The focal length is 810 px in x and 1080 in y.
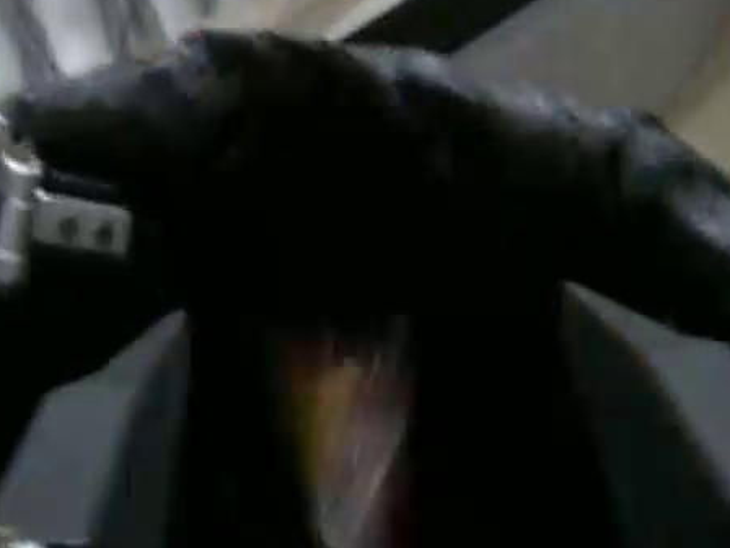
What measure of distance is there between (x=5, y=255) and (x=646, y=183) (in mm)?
159

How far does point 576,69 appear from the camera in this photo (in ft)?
3.009

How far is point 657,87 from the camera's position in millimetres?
1036

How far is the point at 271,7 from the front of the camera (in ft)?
1.982

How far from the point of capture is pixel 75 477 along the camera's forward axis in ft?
0.282

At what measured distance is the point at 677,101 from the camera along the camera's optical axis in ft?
3.548

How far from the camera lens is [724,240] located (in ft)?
0.599

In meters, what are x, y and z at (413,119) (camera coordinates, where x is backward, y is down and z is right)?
(-0.226, -0.032, 0.013)

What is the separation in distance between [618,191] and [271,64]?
0.317 feet

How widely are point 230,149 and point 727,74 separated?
3.419 ft

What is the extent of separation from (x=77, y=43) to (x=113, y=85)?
0.330 metres

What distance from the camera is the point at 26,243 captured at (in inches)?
7.99

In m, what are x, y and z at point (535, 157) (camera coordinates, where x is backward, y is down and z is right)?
(-0.213, -0.023, 0.044)

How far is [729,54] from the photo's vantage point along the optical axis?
1152 millimetres

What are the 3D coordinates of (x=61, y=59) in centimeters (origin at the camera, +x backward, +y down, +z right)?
(-51.3, -10.5, -19.9)

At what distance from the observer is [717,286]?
7.25 inches
